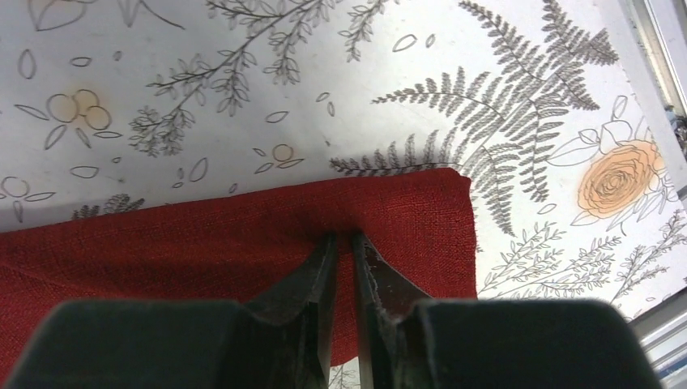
- I want to know how far the napkin @ (186, 243) is from the camera. Reply in plain English.
- The camera is 5.5 inches from the napkin @ (186, 243).
- Which is nearer to the camera, would you say: the point at (657, 280) or the point at (274, 159)? Reply in plain English.
- It's the point at (274, 159).
- Give me the direct distance from the point at (256, 237) to the napkin @ (186, 243). Reply in plain English.
- My estimate is 1.1 inches.
